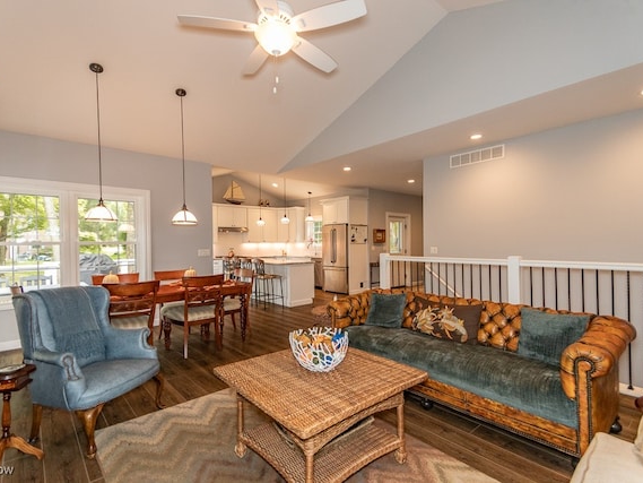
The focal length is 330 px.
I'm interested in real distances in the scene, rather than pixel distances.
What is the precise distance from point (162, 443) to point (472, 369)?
87.6 inches

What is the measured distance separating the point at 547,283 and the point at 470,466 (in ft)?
9.53

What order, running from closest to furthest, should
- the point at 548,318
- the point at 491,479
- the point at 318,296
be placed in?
the point at 491,479
the point at 548,318
the point at 318,296

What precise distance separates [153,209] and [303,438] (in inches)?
196

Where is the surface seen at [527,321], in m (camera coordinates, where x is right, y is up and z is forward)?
(1.61, -0.63, 2.63)

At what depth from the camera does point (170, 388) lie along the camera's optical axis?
3.05m

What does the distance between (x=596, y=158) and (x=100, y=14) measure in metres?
5.25

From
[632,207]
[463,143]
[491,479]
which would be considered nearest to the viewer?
[491,479]

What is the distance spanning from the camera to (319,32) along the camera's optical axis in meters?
3.51

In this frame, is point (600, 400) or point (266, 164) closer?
point (600, 400)

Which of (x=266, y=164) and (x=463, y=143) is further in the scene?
(x=266, y=164)

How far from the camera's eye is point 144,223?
5277 mm

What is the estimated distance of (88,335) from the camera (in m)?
2.50

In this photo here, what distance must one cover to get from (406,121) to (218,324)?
343 centimetres

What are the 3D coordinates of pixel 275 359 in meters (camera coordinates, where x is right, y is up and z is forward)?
(-0.32, -0.81, 2.28)

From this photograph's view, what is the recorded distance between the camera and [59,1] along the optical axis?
2756mm

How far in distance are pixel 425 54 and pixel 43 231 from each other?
5.50 metres

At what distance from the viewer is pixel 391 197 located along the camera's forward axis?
905cm

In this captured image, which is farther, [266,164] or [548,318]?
[266,164]

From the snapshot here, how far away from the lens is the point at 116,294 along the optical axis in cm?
322

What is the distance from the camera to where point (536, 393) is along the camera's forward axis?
82.8 inches

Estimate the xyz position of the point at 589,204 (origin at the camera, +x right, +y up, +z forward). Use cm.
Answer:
(302, 42, 381)

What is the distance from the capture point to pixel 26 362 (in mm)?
2260
